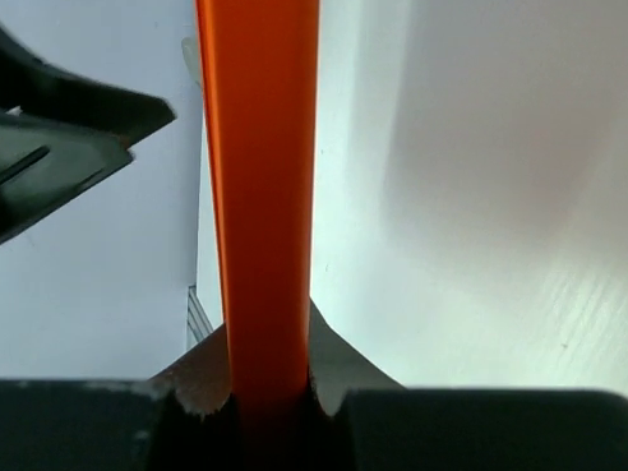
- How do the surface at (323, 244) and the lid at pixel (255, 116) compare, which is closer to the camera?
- the lid at pixel (255, 116)
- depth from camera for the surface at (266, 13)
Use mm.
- 51 mm
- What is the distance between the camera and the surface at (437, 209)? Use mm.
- 280 mm
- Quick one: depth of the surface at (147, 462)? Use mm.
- 30 mm
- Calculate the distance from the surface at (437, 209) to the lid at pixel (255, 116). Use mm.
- 236 mm
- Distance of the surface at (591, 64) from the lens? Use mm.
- 195 mm
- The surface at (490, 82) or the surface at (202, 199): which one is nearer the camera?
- the surface at (490, 82)
